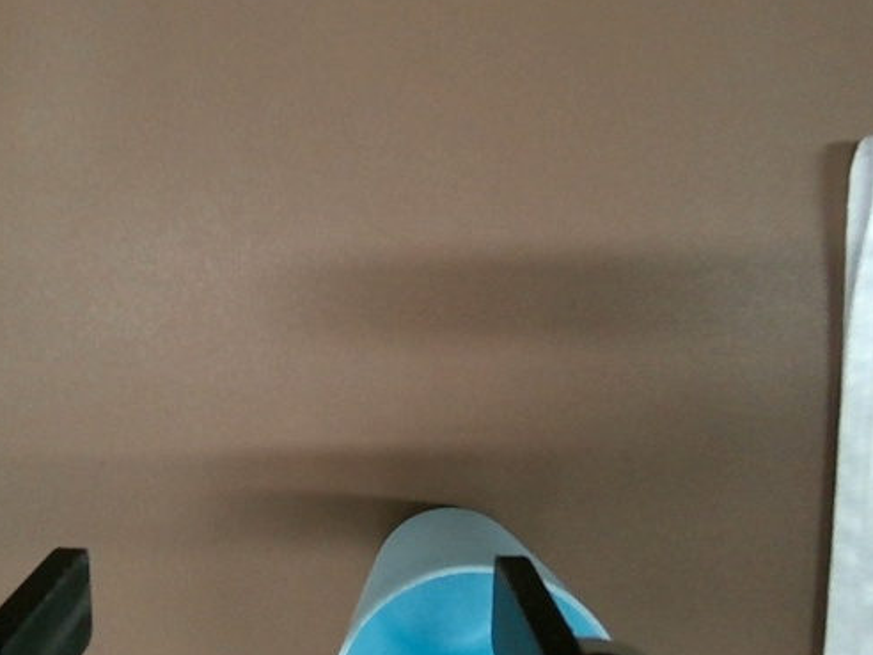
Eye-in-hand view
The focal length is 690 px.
Say the cloth located at (861, 425) is blown rightward. Does it drift toward the middle or the edge of the image?
the edge

Starting at the middle of the photo, does the path to the cloth located at (861, 425) head towards or away from the left border?
away from

